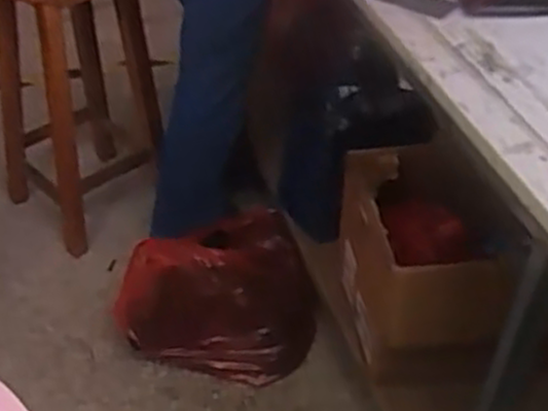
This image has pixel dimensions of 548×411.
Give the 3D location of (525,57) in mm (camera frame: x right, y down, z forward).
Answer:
(288, -169, 976)

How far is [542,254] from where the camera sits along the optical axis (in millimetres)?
845

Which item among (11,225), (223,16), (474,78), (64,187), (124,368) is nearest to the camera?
(474,78)

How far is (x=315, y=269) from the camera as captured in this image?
5.190 ft

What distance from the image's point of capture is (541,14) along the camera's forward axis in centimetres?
104.8

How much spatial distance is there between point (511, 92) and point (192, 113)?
0.79 meters

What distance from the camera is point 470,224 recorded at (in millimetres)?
1339

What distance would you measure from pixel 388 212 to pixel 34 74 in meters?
1.59

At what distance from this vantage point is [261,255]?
162.5cm

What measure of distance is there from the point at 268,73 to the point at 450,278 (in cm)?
80.3

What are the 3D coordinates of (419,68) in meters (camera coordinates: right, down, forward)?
(0.166, -0.155, 0.962)

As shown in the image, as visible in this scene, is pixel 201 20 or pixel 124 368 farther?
pixel 124 368

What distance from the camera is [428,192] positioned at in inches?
52.96

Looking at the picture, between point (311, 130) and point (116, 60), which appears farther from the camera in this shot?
point (116, 60)

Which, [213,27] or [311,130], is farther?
[311,130]

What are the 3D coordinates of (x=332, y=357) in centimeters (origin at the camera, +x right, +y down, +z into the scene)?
(11.5, 30.0, 160.3)

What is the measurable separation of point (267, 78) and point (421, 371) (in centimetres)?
80.7

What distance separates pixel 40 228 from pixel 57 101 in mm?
439

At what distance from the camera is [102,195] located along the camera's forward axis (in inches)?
78.93

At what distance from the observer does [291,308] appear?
153.9 cm

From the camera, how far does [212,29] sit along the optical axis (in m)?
1.45

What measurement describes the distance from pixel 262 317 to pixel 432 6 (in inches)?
26.77

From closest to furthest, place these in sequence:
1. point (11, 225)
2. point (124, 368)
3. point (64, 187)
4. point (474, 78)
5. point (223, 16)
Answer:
point (474, 78) → point (223, 16) → point (124, 368) → point (64, 187) → point (11, 225)
